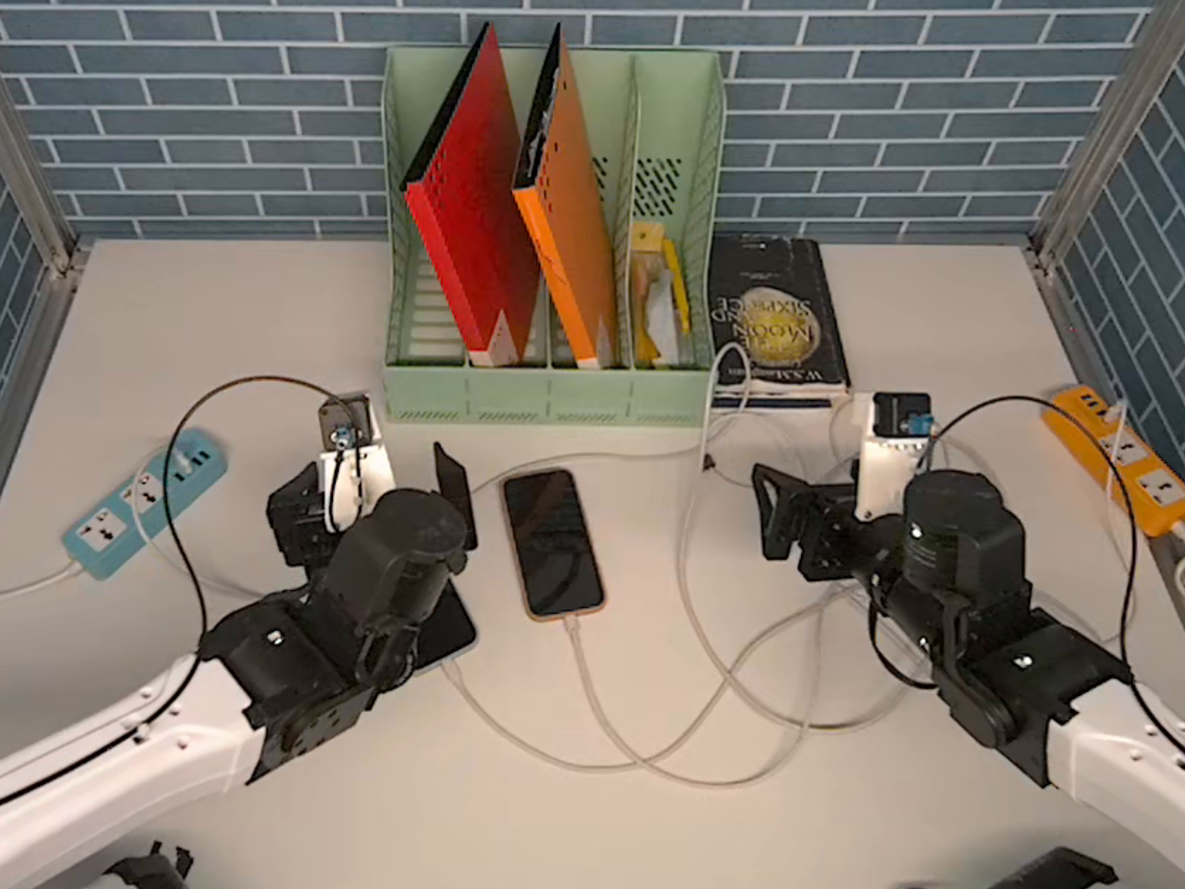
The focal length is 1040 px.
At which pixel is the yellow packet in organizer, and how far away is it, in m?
(659, 302), 1.118 m
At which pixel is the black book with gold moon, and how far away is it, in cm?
(768, 295), 114.8 cm
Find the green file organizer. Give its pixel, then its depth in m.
(649, 124), 1.057 m
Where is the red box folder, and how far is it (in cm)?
(468, 200), 86.0 cm
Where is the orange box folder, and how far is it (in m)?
(557, 189), 0.874 m
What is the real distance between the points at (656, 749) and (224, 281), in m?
0.698
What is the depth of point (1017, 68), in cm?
110.2
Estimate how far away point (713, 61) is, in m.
1.029
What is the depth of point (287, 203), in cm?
123.2
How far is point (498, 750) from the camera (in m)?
0.866
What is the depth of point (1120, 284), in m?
1.150
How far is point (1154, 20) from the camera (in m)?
1.044
